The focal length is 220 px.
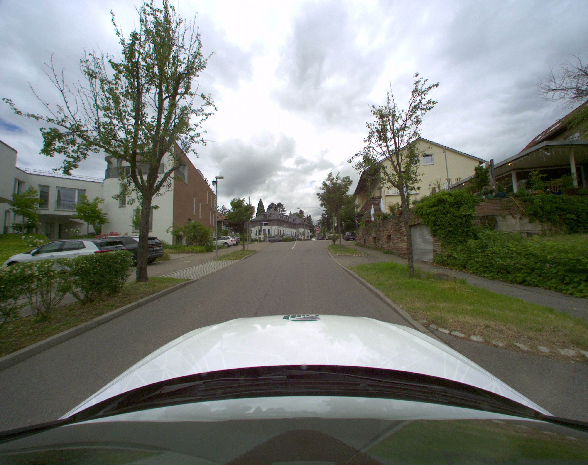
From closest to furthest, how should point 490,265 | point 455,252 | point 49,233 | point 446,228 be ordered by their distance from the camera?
1. point 490,265
2. point 455,252
3. point 446,228
4. point 49,233

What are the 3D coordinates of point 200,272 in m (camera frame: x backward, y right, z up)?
(-9.68, -4.28, -1.77)

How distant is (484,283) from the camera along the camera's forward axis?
604 cm

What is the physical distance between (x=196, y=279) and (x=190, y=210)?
23.0 meters

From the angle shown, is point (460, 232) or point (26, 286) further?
point (460, 232)

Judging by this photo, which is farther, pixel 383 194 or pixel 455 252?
pixel 383 194

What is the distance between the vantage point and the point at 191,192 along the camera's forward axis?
28678 mm

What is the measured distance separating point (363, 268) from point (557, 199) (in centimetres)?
940

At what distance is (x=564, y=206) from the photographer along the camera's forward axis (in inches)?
373

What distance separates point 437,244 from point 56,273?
12402 millimetres

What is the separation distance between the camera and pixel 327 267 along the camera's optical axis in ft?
31.7

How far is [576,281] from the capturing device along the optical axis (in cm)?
486

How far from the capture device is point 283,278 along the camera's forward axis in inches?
296

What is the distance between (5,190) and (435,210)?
1153 inches

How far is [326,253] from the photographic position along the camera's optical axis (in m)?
16.3

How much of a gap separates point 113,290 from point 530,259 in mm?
11119

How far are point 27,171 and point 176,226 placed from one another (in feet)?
62.2

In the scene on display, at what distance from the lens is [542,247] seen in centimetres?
562

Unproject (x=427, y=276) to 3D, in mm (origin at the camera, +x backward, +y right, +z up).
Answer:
(-6070, 3562, -1237)

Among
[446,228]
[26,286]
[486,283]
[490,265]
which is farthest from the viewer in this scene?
[446,228]

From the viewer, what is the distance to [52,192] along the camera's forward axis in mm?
23590

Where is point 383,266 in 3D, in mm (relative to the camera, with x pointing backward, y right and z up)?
(-7826, 3056, -1255)
